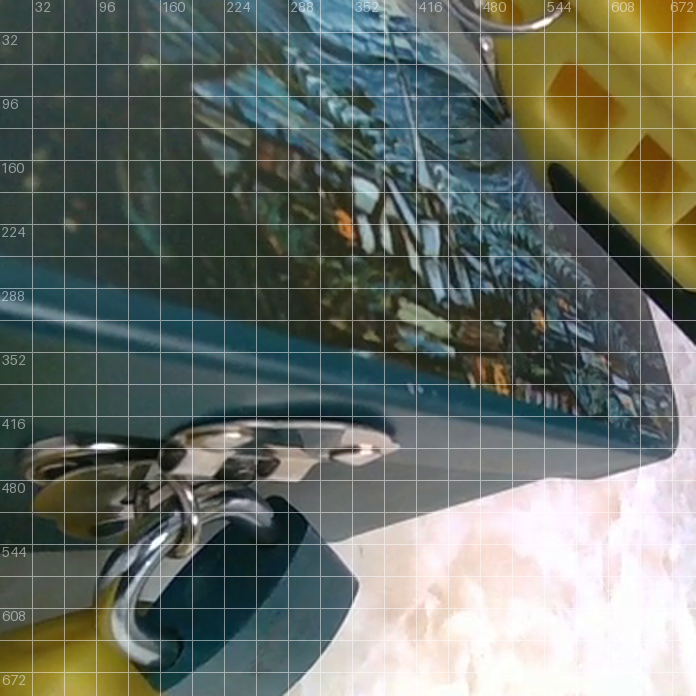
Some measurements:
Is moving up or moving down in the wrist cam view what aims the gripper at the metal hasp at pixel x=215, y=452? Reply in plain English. In the wrist camera frame, the gripper points at the metal hasp at pixel x=215, y=452 by going up.
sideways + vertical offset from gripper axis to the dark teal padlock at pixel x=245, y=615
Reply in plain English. The alignment correction needed for the dark teal padlock at pixel x=245, y=615 in the gripper's frame is 0.023 m to the left and 0.014 m up.
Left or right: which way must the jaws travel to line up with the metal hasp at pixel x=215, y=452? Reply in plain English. With the gripper as reference, the metal hasp at pixel x=215, y=452 sits to the left.
